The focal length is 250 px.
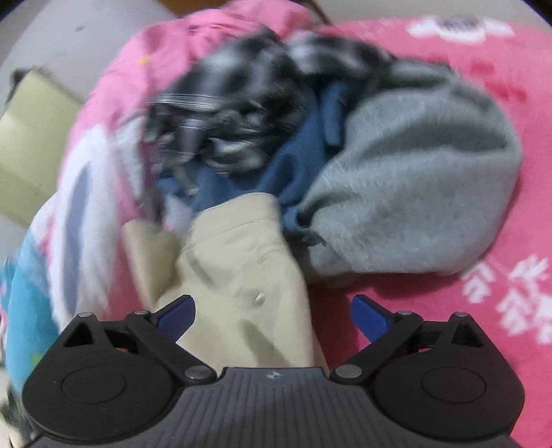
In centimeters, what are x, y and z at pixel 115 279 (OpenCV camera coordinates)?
(-28.7, 8.5, 38.5)

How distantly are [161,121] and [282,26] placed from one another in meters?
0.593

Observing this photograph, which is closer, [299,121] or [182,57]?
[299,121]

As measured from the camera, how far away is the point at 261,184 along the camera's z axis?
27.6cm

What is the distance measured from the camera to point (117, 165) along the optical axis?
1.327 ft

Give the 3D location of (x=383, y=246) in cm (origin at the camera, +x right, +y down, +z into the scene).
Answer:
(7.9, 1.1, 17.5)

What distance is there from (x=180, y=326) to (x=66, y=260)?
0.419 m

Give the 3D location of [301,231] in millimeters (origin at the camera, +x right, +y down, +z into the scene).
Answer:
(22, 0, 225)

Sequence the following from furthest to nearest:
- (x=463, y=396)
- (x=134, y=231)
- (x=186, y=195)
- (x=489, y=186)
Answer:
1. (x=186, y=195)
2. (x=134, y=231)
3. (x=489, y=186)
4. (x=463, y=396)

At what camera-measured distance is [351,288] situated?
10.02 inches

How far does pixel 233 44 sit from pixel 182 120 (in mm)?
114

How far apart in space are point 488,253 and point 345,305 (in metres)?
0.154

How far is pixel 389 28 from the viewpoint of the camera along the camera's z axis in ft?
1.472

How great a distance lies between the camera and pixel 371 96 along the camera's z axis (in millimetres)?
226

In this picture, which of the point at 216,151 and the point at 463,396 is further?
the point at 216,151

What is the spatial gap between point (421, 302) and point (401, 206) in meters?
0.100

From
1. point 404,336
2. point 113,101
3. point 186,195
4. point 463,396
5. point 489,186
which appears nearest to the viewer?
point 463,396

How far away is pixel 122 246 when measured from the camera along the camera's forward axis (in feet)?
1.282

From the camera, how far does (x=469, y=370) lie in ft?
0.146

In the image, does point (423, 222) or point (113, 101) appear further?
point (113, 101)

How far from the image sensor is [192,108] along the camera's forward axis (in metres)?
0.257

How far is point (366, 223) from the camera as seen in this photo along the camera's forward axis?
179 millimetres

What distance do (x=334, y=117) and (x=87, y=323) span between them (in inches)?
10.00
